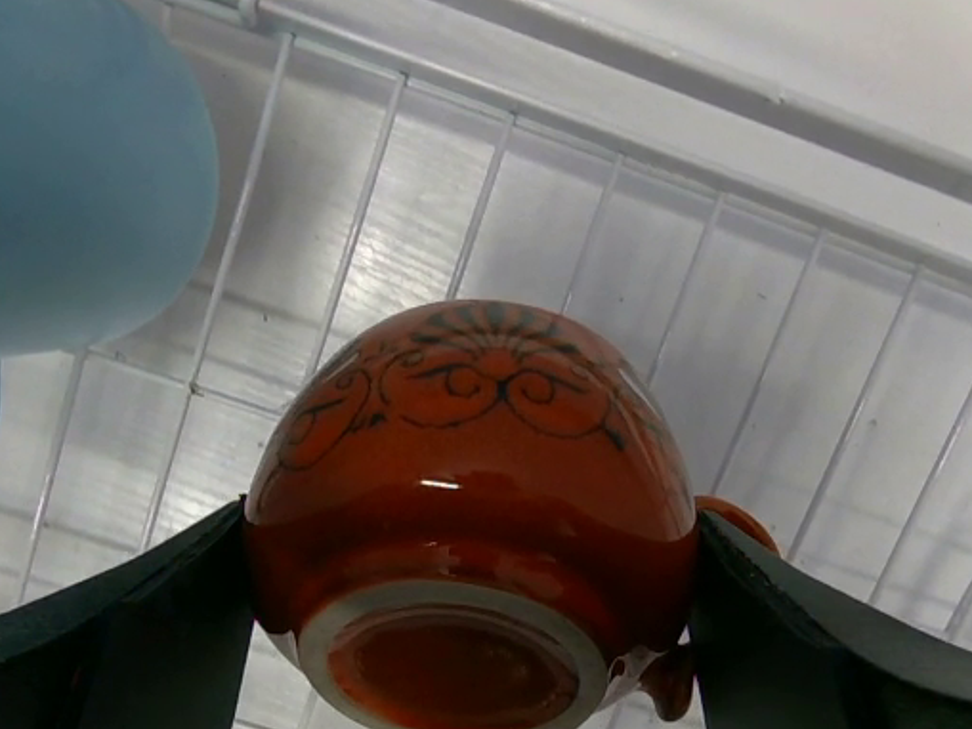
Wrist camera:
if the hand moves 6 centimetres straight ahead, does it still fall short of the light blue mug No
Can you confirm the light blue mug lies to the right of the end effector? No
